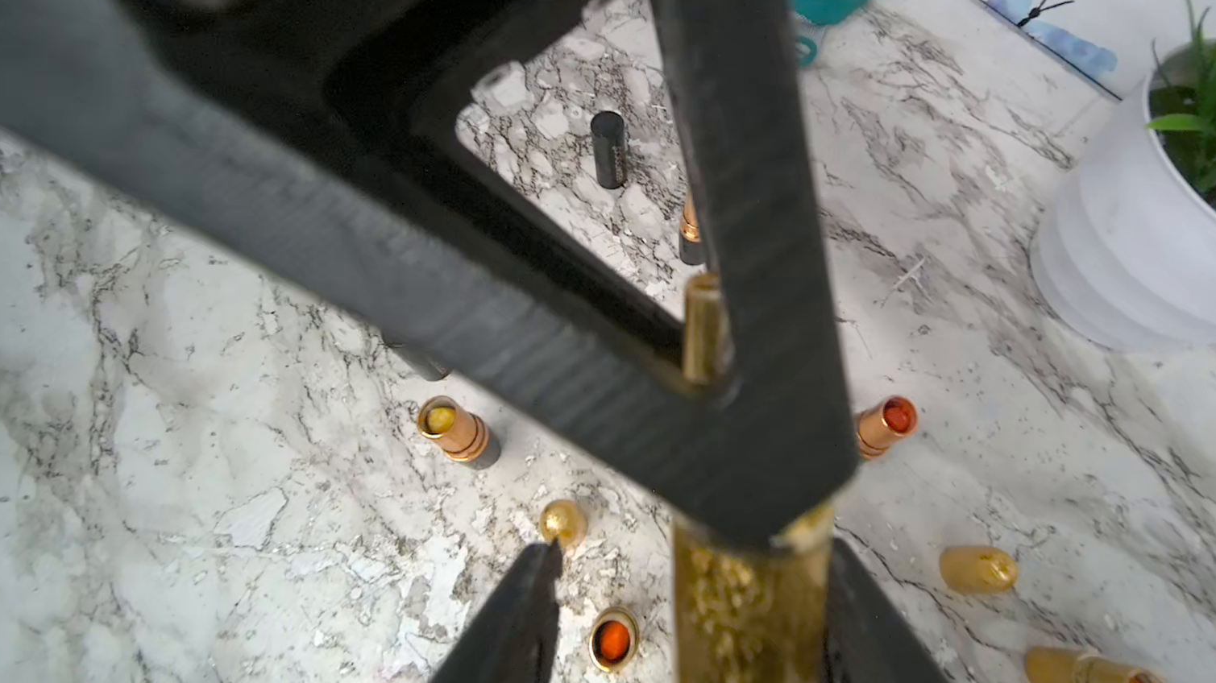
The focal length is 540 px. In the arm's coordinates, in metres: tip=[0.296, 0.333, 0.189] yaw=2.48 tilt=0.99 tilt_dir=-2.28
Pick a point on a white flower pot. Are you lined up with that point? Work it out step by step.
White flower pot: pixel (1147, 272)
Spot straight below the gripper: (645, 593)
Gap right in the image ≈ 0.226 m
Gap up in the image ≈ 0.122 m
Image right, in the arm's axes = (cos(yaw), sin(yaw)) = (cos(2.48), sin(2.48)) = (-0.789, 0.614)
Image up, in the arm's axes = (-sin(yaw), cos(yaw)) = (-0.614, -0.789)
Move = gap right × image right + gap up × image up = 0.226 × (-0.789, 0.614) + 0.122 × (-0.614, -0.789) = (-0.253, 0.043) m
New position = tip + move = (0.296, 0.333) + (-0.253, 0.043) = (0.043, 0.376) m
Length of the move = √((-0.253)² + 0.043²) = 0.257 m
Lined up (within 0.02 m)? 0.257 ≥ 0.02, so no
